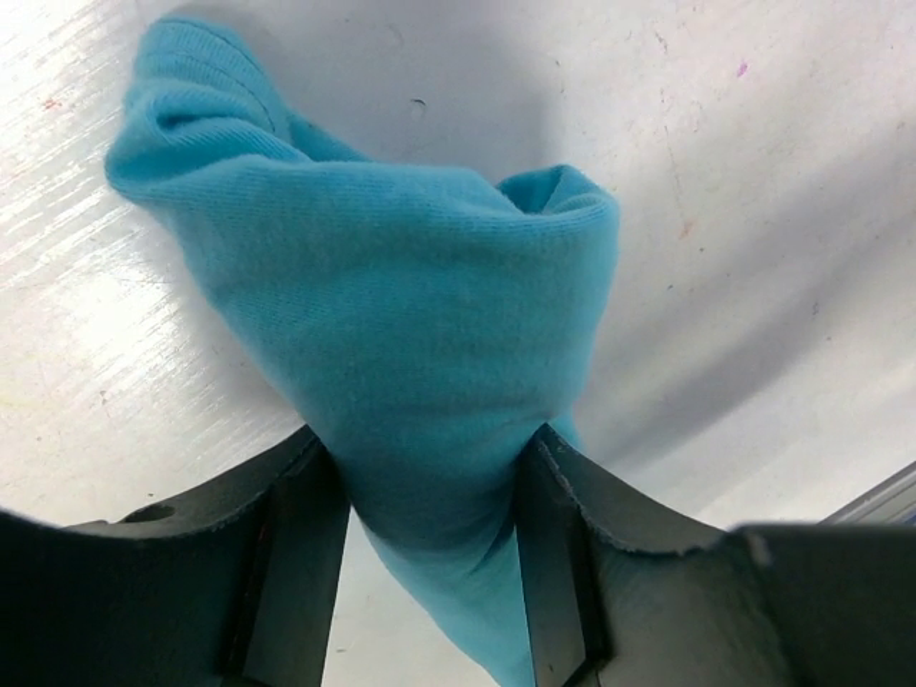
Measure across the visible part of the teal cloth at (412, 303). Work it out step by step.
True span ≈ 7.6 cm
Edge pixels: (285, 396), (585, 179)
Span in pixels = √((585 − 285)² + (396 − 179)²) = 370 px
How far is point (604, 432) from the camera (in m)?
0.199
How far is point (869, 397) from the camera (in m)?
0.253
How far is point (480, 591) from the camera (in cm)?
13.9
